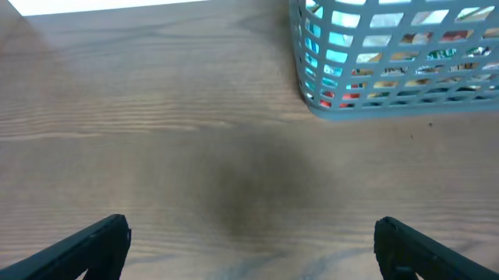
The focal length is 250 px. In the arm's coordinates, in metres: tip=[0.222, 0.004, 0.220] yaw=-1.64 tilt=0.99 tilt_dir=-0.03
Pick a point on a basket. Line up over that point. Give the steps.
Basket: pixel (398, 57)
Spot straight below the gripper: (262, 271)
Offset right in the picture ≈ 0.149 m
Offset up in the picture ≈ 0.193 m
Picture right, in the arm's axes = (cos(yaw), sin(yaw)) = (cos(-1.64), sin(-1.64)) = (-0.069, -0.998)
Picture up, in the arm's axes = (-sin(yaw), cos(yaw)) = (0.998, -0.069)
Move = offset right · picture right + offset up · picture up = 0.149 · (-0.069, -0.998) + 0.193 · (0.998, -0.069) = (0.182, -0.162) m
Goal = tip + move = (0.222, 0.004) + (0.182, -0.162) = (0.404, -0.158) m
Length of the move = √(0.182² + (-0.162)²) = 0.244 m
Lined up before moving (within 0.02 m)? 0.244 ≥ 0.02, so no
